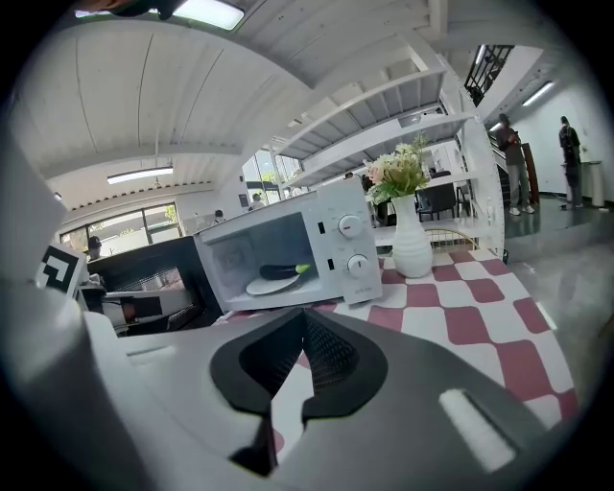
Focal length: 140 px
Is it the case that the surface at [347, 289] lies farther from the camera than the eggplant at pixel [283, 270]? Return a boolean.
False
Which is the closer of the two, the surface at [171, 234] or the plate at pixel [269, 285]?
The plate at pixel [269, 285].
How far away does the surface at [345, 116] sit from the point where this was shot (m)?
1.107 m.
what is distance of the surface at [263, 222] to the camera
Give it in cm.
30.2 cm.
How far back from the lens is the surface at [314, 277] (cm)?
36.3 cm.
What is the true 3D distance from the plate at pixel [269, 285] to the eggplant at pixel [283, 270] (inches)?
2.2 in.
